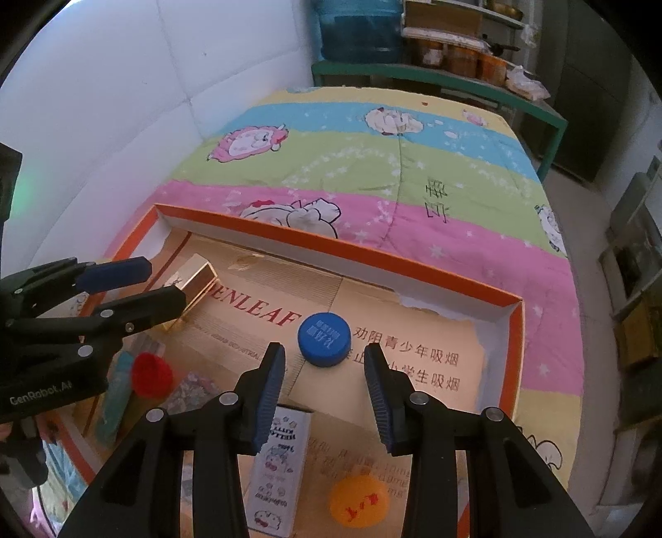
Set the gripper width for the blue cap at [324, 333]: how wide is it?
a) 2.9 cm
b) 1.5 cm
a

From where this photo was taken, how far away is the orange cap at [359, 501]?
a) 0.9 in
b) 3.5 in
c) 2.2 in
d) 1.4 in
b

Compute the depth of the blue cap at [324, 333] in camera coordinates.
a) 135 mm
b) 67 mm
a

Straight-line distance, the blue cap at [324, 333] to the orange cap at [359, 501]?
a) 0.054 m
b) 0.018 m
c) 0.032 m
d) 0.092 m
d

